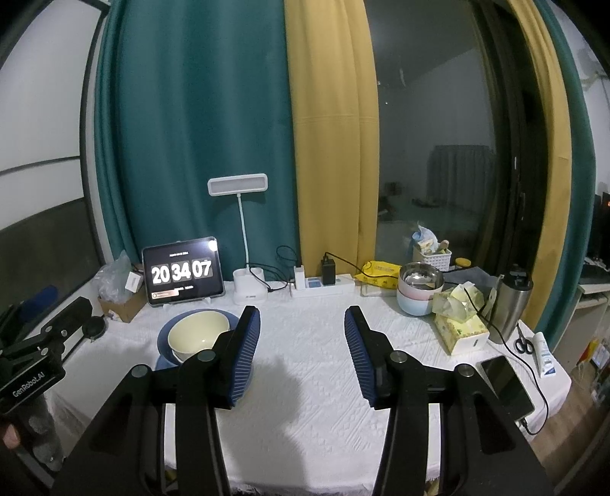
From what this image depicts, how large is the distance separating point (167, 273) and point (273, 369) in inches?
17.18

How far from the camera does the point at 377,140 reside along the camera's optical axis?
55.5 centimetres

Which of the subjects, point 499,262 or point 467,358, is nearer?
point 467,358

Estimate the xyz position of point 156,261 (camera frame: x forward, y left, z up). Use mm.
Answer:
(617, 443, -37)

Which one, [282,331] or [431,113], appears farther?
[431,113]

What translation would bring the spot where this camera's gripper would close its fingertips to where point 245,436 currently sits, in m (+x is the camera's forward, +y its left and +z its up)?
(0.143, 0.090, -0.257)

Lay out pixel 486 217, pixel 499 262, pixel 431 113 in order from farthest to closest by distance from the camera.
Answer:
pixel 486 217 → pixel 499 262 → pixel 431 113

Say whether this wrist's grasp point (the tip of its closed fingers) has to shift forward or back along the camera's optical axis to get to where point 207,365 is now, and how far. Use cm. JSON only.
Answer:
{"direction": "back", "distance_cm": 5.8}

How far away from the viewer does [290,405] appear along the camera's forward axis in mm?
335

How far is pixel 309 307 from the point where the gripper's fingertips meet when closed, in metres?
0.505

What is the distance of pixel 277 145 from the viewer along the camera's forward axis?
617 millimetres

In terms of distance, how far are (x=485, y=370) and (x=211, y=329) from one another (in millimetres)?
558

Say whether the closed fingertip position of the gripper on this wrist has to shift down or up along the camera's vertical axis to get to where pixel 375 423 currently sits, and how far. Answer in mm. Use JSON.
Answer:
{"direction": "down", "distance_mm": 240}

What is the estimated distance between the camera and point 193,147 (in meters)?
0.602

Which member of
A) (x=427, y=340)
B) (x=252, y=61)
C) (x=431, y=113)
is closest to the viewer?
(x=427, y=340)

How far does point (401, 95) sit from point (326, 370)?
98.2cm

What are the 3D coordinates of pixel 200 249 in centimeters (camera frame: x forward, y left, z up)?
(66.8, 31.0, -0.1)

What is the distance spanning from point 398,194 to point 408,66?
0.587 metres

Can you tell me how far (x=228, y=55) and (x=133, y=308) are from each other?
777mm

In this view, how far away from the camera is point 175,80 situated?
49.8cm

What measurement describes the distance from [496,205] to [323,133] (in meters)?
1.097

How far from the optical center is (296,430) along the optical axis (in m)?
0.287

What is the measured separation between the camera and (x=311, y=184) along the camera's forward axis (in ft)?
1.981

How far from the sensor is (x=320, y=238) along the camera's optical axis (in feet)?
2.221

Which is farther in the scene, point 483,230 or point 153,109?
point 483,230

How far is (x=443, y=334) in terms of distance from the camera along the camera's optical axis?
423 mm

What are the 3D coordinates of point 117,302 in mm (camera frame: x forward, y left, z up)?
(491, 514, -149)
